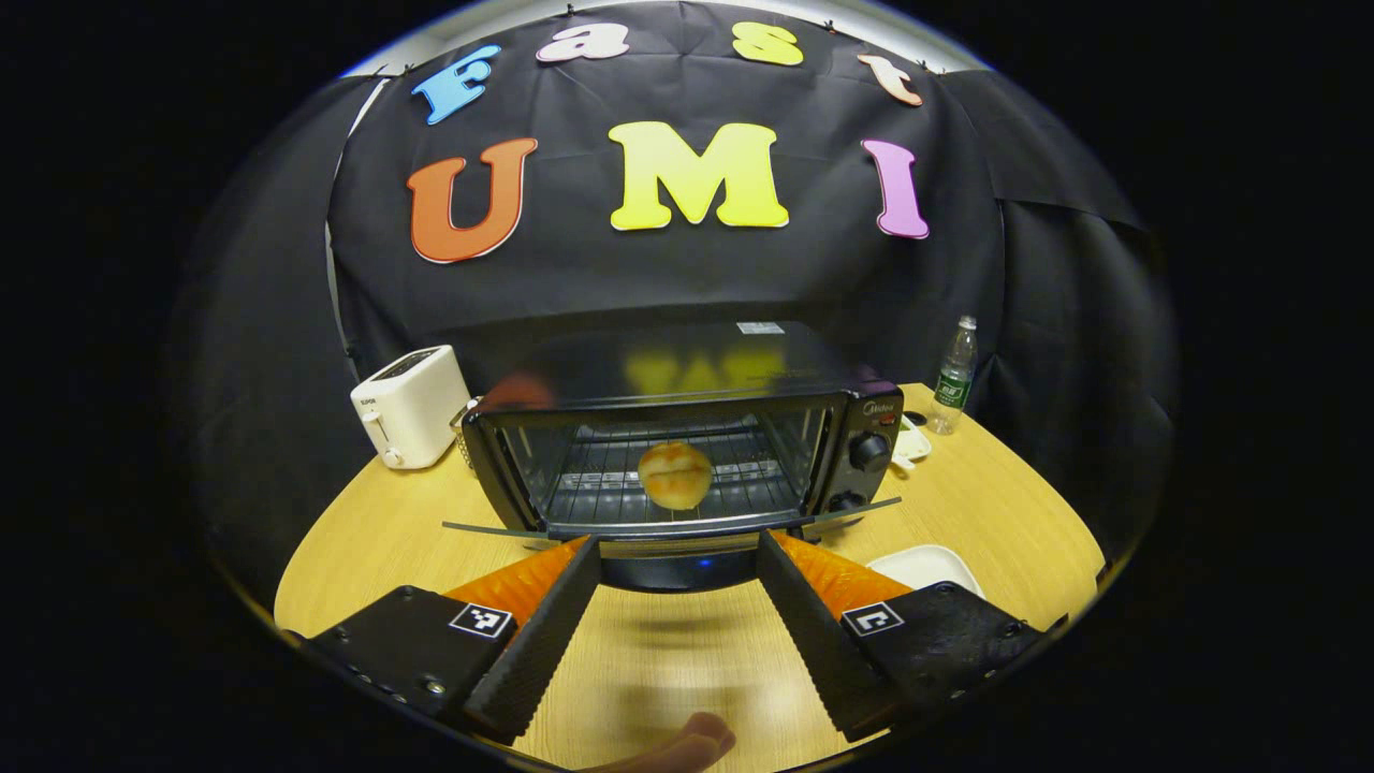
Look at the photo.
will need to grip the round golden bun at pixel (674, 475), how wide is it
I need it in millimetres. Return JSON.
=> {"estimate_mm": 67}
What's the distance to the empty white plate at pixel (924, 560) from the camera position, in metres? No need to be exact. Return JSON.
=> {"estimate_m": 0.24}
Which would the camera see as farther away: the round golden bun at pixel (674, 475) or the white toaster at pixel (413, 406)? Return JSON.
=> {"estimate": "white toaster"}
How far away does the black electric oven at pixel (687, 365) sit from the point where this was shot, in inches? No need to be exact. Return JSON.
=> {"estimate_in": 10}
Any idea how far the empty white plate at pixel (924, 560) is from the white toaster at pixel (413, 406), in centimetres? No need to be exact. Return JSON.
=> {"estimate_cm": 65}
